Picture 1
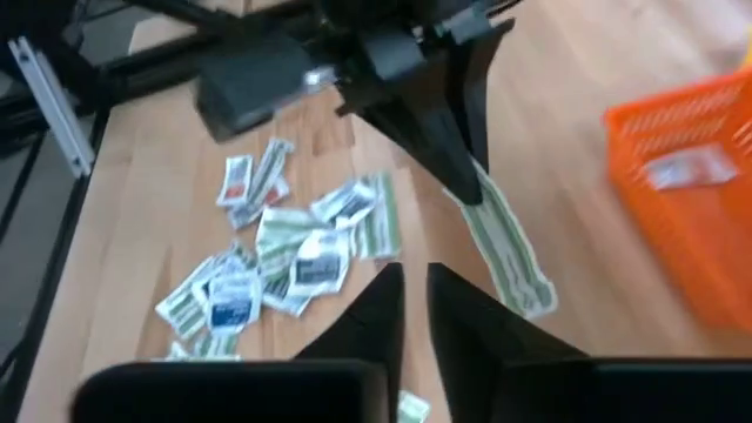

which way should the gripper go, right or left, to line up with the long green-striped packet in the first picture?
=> Right
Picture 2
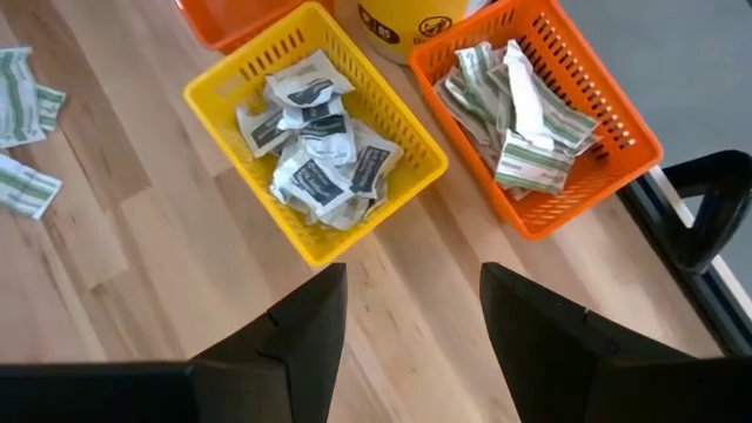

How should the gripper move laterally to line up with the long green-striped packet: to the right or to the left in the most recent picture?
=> Left
